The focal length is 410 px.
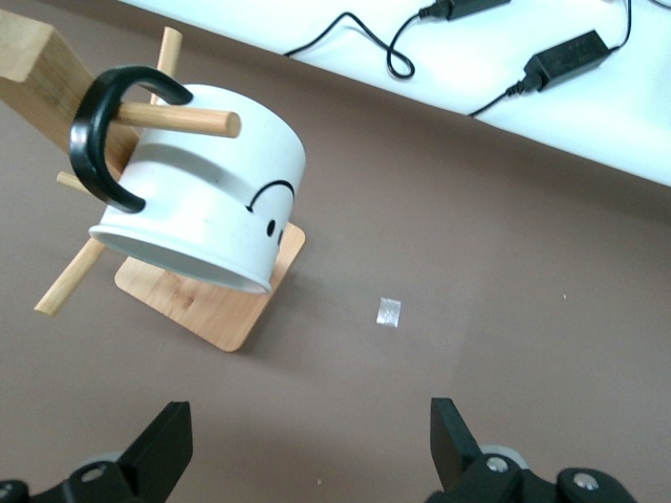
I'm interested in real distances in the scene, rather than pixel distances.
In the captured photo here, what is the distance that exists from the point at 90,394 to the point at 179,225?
0.35 metres

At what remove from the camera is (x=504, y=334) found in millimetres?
473

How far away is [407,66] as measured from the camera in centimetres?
56.5

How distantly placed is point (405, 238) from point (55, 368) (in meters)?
0.41

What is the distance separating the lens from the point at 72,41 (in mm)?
534

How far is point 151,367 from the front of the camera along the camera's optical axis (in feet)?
1.44

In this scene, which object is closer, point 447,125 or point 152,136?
point 152,136

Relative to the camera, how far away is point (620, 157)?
21.96 inches

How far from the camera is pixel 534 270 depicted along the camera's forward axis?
495mm

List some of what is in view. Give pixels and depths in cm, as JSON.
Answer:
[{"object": "cup", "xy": [198, 199], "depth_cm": 18.6}, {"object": "small tape scrap", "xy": [389, 311], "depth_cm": 47.1}]

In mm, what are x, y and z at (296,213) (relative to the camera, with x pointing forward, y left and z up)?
(492, 52, 52)

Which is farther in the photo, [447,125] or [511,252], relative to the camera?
[447,125]

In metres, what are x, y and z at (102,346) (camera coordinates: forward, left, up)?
(0.440, 0.258, -0.099)

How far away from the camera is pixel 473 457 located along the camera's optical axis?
0.370ft

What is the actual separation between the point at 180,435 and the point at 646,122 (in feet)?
2.30

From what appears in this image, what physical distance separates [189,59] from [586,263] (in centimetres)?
57.6

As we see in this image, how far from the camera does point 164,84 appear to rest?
0.596ft

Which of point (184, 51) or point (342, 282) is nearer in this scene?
point (342, 282)
